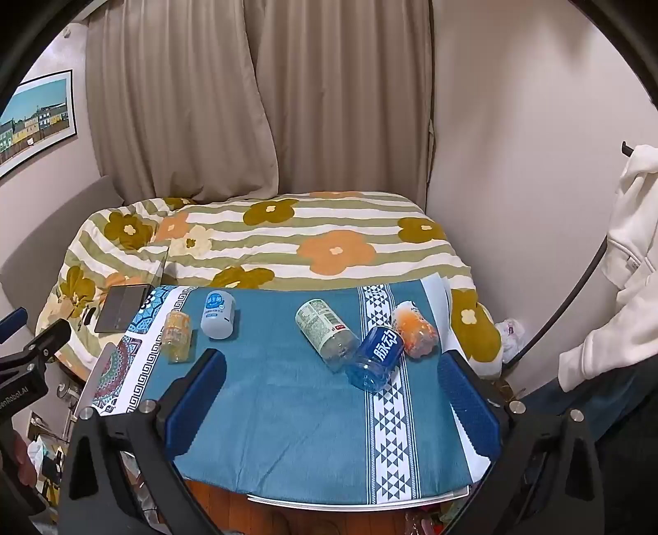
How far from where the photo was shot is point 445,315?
0.399 metres

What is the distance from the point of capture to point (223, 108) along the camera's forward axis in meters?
1.021

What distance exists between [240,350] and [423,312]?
0.344 meters

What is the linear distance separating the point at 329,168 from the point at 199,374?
5.059 ft

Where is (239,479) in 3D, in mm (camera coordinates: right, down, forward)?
(-118, 263, 242)

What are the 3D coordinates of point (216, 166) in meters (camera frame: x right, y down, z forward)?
(-0.661, -0.663, 1.268)

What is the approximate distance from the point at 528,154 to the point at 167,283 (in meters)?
1.388

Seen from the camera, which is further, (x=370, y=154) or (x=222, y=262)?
(x=370, y=154)

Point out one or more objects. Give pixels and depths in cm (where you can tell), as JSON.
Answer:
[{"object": "white garment", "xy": [633, 247]}, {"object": "yellow cup", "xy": [177, 336], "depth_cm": 37.4}, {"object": "blue-clothed table", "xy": [296, 432], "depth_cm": 30.1}, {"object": "green-labelled clear cup", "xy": [327, 329]}, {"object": "orange cup", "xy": [413, 329], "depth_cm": 36.4}, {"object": "blue label", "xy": [215, 301], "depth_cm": 41.8}]

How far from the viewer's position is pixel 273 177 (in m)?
1.251

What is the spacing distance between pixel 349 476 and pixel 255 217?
109.9 centimetres

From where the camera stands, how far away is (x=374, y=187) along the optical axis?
154.8 cm

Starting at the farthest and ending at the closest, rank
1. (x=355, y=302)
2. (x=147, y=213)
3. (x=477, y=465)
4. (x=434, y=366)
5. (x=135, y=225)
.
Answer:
(x=147, y=213)
(x=135, y=225)
(x=355, y=302)
(x=434, y=366)
(x=477, y=465)

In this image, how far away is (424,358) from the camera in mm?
380

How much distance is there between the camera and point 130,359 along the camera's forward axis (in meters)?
0.378

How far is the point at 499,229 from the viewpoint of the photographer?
2.679ft

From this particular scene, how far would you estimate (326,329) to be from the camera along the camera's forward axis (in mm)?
366

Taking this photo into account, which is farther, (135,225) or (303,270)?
(135,225)
